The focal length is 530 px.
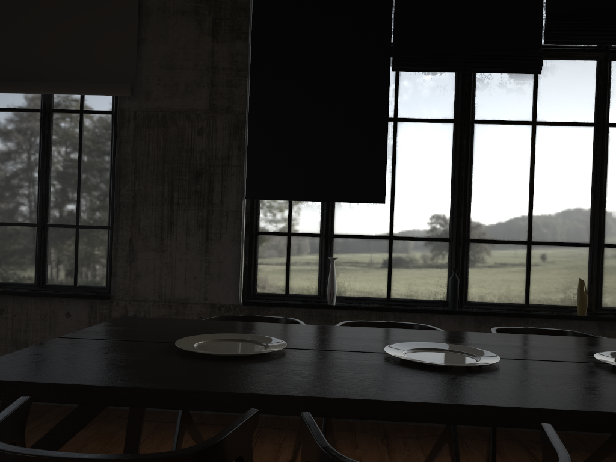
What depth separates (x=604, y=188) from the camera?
4565mm

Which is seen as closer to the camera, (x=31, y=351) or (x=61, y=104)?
(x=31, y=351)

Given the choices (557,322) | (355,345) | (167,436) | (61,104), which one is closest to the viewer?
(355,345)

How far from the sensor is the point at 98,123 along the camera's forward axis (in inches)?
189

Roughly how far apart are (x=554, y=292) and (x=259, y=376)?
346 cm

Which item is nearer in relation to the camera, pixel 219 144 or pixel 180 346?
pixel 180 346

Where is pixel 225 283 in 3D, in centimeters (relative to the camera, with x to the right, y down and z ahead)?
(-72, 30, 465)

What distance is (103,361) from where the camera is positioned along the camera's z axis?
2170 millimetres

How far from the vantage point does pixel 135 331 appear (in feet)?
9.57

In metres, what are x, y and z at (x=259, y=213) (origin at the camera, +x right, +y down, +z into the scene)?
(-0.43, -0.31, 4.73)

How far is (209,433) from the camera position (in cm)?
419

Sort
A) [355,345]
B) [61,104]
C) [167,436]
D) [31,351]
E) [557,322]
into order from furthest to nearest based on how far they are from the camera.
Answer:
1. [61,104]
2. [557,322]
3. [167,436]
4. [355,345]
5. [31,351]

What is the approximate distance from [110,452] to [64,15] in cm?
367

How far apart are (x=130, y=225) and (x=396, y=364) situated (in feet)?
10.3

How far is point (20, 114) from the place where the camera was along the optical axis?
4.84 metres

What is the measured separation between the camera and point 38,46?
15.4 ft

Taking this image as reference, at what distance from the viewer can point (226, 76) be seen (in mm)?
4640

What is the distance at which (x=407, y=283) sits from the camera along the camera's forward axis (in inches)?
184

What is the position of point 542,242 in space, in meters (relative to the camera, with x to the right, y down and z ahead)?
(2.03, -0.05, 4.60)

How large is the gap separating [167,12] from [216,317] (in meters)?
2.79

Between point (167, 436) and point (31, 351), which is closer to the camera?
point (31, 351)

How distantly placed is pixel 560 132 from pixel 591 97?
0.40 m

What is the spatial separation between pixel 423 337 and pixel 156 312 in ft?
8.41
